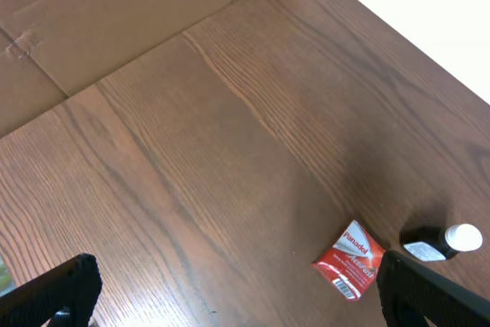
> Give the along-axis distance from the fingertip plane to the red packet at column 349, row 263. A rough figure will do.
roughly 23 cm
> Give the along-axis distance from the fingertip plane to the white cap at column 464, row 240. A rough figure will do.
roughly 19 cm
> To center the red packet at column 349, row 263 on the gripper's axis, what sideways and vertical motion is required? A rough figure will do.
right: 16 cm, down: 22 cm
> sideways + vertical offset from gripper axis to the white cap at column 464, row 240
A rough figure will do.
right: 27 cm, down: 16 cm
